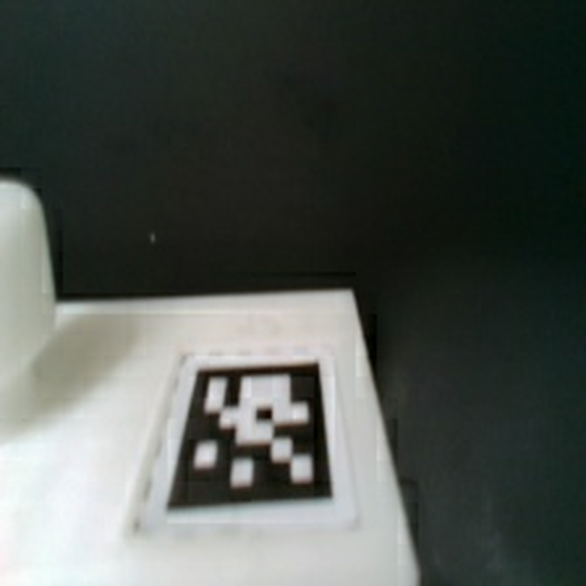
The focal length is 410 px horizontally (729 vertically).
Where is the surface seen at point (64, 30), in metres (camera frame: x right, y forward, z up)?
(-0.049, 0.087, 0.031)

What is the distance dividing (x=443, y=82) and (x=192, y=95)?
53 mm

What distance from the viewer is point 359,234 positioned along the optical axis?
92mm

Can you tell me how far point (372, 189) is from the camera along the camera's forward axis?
3.54 inches

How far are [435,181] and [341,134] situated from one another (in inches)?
0.83

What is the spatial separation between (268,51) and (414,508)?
7.0 centimetres

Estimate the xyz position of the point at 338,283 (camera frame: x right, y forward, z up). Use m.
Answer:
(0.009, 0.094, 0.001)

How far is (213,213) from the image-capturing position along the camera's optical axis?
0.092 metres

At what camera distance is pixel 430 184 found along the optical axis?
0.089 m

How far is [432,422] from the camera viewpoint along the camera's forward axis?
0.099 meters

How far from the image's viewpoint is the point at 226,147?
0.295 feet

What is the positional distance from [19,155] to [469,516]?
0.379ft

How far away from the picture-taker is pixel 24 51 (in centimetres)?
8.8

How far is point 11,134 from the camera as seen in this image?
0.300 ft

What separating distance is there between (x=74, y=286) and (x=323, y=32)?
0.065m

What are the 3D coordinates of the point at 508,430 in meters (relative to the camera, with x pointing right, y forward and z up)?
(0.050, 0.098, -0.019)

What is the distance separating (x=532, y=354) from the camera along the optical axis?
0.095 meters

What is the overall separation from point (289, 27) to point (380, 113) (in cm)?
2.2
